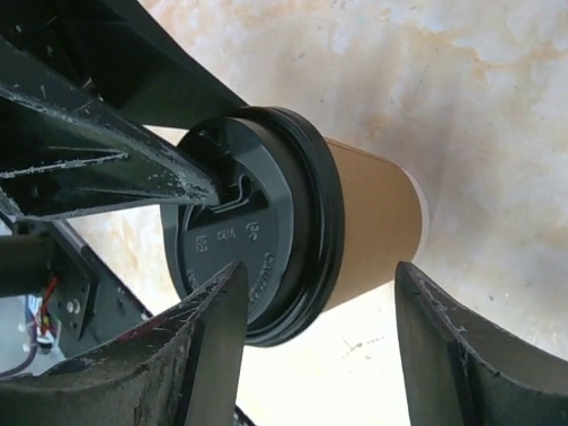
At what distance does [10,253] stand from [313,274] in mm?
434

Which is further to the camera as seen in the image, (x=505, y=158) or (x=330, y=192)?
(x=505, y=158)

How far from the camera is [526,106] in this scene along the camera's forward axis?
7.84 inches

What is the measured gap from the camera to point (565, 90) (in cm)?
18.8

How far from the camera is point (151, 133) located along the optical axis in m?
0.18

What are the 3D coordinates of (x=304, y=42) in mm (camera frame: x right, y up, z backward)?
(13, 103, -291)

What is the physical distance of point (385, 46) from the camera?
0.821 feet

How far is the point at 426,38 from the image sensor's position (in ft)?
0.76

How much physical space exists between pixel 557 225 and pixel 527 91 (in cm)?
5.9

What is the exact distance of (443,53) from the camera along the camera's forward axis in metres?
0.23

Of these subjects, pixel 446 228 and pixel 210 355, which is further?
pixel 446 228

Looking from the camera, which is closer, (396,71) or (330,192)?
(330,192)

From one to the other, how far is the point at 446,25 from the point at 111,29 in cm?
15.0

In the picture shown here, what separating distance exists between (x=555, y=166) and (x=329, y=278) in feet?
0.36

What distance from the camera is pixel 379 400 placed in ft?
0.84

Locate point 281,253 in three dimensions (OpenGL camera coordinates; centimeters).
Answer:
(-0.1, -1.3, -16.1)

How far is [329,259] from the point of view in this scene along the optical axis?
161mm

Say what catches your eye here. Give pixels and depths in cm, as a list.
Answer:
- cup [369,218]: 18.2 cm
